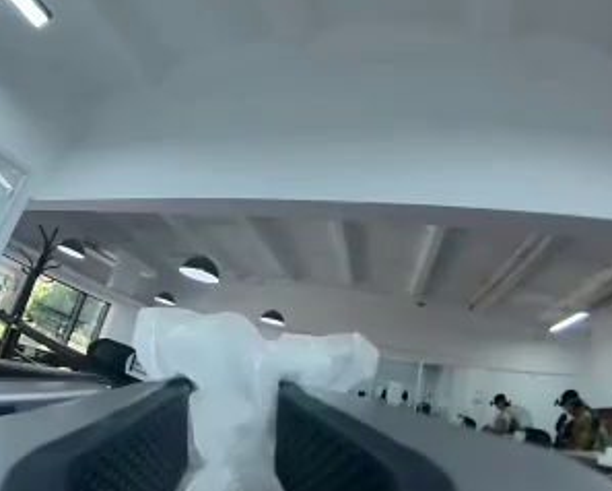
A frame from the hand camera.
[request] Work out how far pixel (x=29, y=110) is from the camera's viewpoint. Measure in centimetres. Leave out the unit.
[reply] 231
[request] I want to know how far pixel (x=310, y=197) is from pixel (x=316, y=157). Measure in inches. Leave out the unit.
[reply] 12
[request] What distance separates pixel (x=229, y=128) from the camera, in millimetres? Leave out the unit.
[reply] 2318
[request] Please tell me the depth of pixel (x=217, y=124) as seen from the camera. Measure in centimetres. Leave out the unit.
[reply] 239
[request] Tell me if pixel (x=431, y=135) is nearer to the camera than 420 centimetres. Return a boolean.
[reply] true
